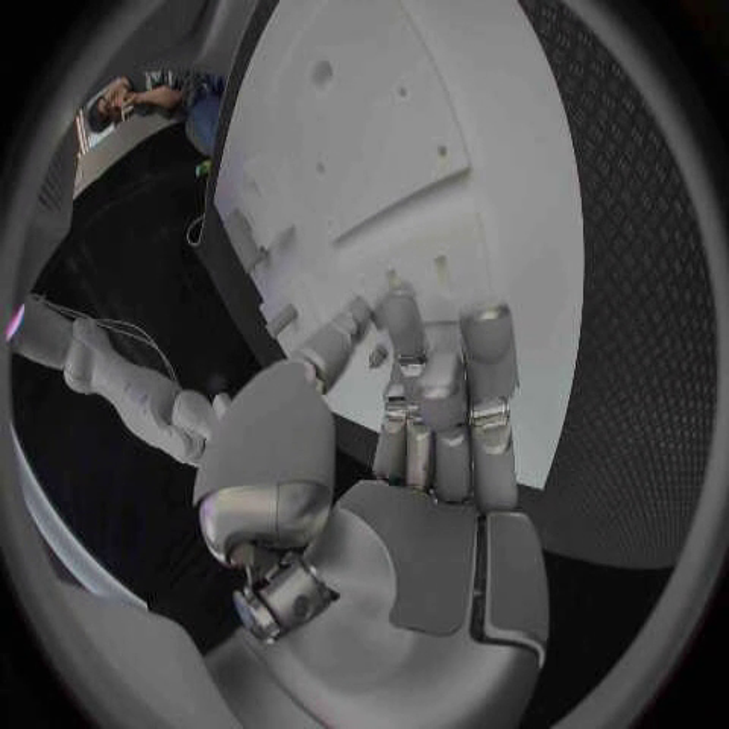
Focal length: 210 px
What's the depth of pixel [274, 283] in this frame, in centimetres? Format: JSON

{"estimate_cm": 25.3}

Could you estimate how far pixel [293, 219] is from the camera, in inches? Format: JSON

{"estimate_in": 6.4}

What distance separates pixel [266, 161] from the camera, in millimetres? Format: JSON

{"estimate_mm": 132}

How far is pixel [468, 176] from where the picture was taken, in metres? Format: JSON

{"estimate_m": 0.077}

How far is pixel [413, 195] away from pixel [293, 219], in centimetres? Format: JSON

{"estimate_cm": 11.8}

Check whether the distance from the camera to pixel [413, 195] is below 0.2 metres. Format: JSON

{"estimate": true}

